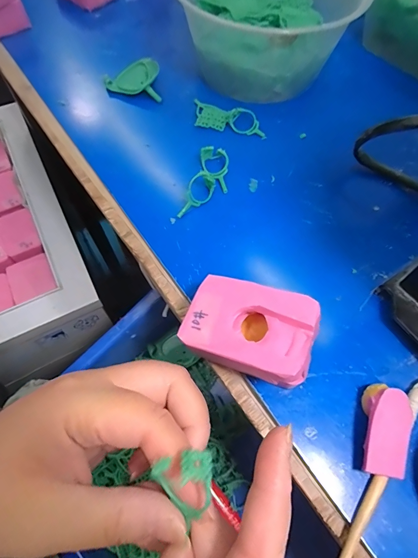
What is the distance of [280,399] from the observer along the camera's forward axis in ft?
0.660

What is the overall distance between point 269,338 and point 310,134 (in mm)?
215

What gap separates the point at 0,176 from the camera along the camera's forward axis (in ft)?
1.672

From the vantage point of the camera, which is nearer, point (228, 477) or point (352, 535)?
point (352, 535)

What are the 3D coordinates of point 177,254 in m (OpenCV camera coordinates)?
(-0.023, -0.018, 0.248)

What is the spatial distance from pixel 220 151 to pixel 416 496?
262 mm

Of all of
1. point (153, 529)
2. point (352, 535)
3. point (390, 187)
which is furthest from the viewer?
point (390, 187)

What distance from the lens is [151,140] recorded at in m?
0.301

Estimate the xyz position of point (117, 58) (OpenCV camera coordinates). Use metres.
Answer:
(-0.095, -0.228, 0.352)

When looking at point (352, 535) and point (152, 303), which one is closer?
point (352, 535)

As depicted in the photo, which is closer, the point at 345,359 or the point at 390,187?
the point at 345,359

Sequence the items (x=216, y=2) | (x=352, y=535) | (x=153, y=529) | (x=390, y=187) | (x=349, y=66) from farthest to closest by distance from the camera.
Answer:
(x=349, y=66) > (x=216, y=2) > (x=390, y=187) > (x=352, y=535) > (x=153, y=529)

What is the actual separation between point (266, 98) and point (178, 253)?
18.5 cm

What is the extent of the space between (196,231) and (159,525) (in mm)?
182

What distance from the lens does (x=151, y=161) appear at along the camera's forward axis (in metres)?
0.291

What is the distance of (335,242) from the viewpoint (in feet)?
0.833

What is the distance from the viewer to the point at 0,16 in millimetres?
359

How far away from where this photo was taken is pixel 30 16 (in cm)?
38.7

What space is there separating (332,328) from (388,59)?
0.329m

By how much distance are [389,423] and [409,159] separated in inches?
9.02

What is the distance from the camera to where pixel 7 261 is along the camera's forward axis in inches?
17.53

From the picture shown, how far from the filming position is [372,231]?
25.8 cm

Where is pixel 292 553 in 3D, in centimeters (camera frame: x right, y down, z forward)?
(6.8, 22.4, 27.8)
